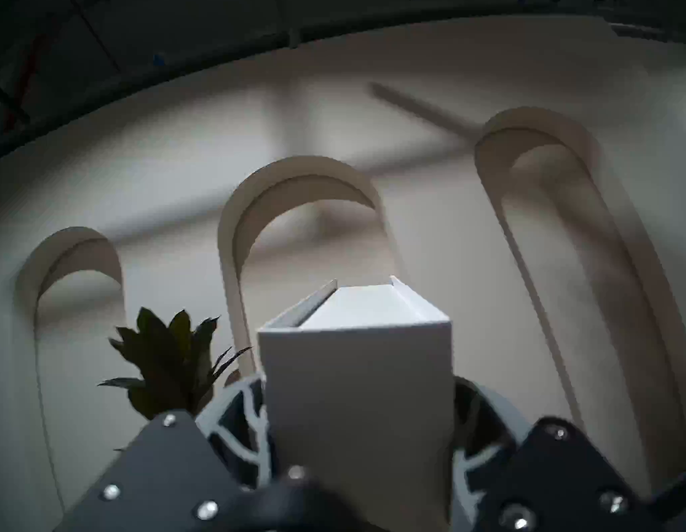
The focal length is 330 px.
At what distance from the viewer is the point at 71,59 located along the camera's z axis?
9.441 ft

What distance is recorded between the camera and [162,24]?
2.967 metres

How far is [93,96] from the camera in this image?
1840mm

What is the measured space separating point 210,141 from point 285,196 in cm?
48.0

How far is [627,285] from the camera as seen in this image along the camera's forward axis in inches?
59.40

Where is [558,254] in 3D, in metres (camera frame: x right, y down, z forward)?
(1.131, -0.066, 1.593)

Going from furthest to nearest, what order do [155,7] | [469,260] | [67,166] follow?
[155,7] → [67,166] → [469,260]

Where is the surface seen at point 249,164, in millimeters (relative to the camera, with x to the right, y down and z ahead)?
(-472, -507, 1629)

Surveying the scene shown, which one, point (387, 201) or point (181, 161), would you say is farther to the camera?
point (181, 161)

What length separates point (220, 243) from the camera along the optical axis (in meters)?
1.538

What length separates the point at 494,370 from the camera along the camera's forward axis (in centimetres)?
127.4

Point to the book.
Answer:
(355,388)

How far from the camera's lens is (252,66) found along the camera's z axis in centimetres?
183.4

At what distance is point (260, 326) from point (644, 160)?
229.2 centimetres

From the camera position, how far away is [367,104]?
170.1cm

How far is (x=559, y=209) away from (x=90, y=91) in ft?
9.662

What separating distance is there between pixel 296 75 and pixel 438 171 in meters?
0.982

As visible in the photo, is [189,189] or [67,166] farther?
[67,166]
